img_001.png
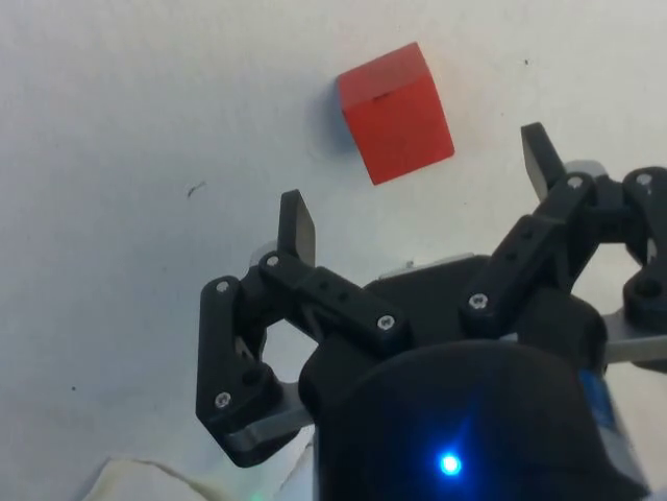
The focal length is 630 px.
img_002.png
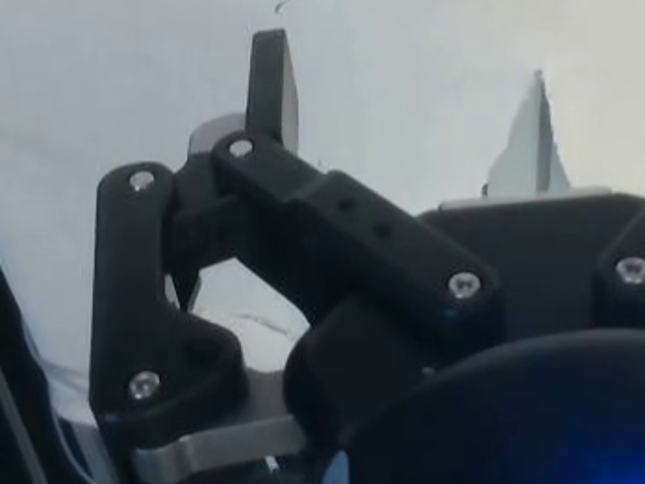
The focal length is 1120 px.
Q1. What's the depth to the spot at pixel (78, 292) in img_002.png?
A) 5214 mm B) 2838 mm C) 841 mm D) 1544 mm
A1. C) 841 mm

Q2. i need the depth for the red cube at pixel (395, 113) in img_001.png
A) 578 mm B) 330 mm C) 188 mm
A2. B) 330 mm

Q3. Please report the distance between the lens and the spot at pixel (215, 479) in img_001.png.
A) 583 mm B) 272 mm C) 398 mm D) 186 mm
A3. A) 583 mm

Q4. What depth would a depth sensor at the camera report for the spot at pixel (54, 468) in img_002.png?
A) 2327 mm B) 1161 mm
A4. B) 1161 mm

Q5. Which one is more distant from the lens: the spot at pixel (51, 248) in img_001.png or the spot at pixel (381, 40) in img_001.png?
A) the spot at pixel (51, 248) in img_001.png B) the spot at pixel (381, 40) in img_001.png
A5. A) the spot at pixel (51, 248) in img_001.png

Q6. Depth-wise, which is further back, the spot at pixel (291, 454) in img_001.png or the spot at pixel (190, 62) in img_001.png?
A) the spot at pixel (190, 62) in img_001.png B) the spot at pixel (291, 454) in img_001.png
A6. B) the spot at pixel (291, 454) in img_001.png

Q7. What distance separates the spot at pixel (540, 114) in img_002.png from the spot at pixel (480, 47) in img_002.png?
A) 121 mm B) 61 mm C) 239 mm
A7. B) 61 mm

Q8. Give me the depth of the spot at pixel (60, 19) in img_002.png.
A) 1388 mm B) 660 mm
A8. B) 660 mm

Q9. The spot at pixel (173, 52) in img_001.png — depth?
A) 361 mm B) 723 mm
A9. A) 361 mm

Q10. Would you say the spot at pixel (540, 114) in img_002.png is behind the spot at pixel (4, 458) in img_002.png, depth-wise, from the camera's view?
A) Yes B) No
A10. B) No

